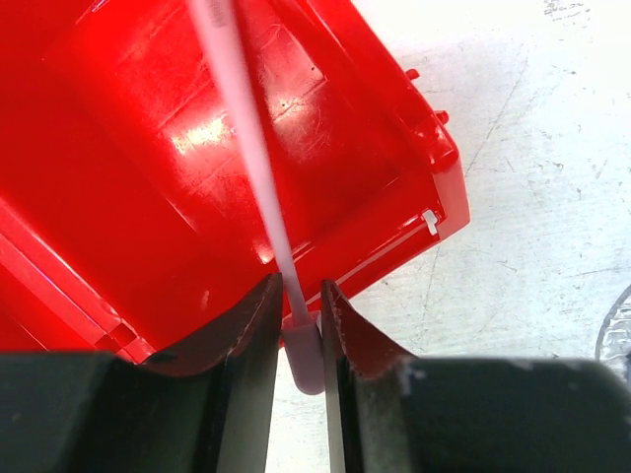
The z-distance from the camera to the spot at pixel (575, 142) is 173 millimeters.
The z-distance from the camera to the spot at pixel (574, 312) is 200 millimeters.
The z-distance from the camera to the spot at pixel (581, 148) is 174 millimeters.
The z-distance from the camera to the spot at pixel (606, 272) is 192 millimeters.
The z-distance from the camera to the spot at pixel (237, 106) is 164 millimeters.
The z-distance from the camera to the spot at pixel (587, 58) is 162 millimeters.
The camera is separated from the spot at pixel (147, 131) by 179 millimeters.
